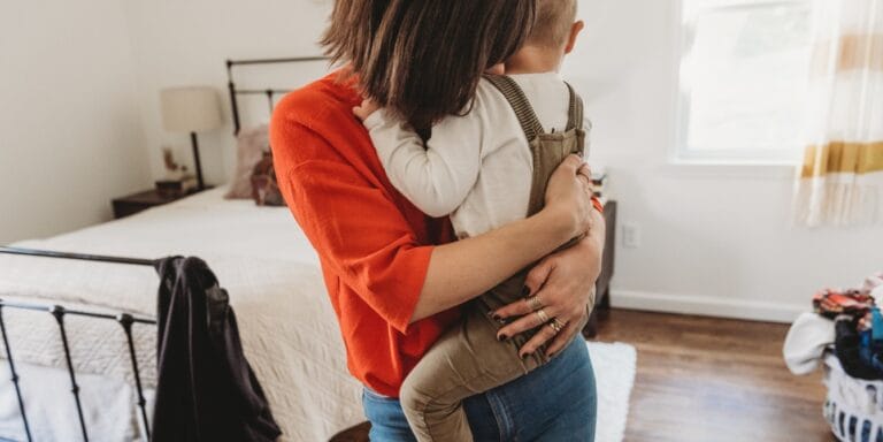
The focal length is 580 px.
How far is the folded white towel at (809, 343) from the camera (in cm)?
191.5
